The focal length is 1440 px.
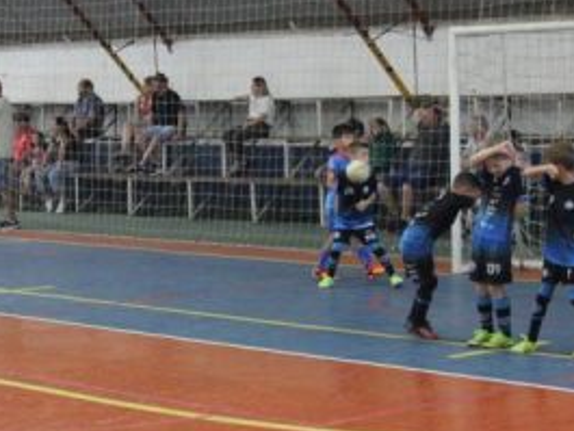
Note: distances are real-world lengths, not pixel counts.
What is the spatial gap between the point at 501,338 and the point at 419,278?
105 cm

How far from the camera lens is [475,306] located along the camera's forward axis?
49.3 feet

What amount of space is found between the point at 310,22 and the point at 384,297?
1168cm

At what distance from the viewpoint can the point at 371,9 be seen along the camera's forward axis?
2539cm

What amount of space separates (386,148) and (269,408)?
43.6 ft

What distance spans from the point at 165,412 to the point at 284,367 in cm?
192

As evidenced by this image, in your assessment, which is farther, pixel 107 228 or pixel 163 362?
pixel 107 228

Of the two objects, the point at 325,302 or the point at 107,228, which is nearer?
the point at 325,302

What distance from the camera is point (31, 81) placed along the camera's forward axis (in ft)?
107

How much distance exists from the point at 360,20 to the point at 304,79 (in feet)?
6.76

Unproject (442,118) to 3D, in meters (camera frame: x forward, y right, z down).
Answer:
(21.78, 2.32, -1.45)

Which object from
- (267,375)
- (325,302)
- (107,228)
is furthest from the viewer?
(107,228)

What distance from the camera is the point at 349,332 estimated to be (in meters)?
13.5

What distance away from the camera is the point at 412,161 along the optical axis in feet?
69.0

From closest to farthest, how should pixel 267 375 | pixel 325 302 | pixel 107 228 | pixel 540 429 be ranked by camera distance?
pixel 540 429, pixel 267 375, pixel 325 302, pixel 107 228

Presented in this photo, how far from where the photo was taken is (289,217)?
25.6m

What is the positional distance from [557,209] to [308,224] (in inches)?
514

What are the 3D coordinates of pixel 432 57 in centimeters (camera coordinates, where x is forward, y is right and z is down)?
(2493, 247, -269)

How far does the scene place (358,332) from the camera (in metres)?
13.5

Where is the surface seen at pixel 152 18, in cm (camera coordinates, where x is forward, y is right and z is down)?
(2904, -269, -394)

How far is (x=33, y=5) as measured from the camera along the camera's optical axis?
102 feet

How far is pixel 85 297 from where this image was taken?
53.0 feet

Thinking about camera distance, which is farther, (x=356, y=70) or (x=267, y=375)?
(x=356, y=70)
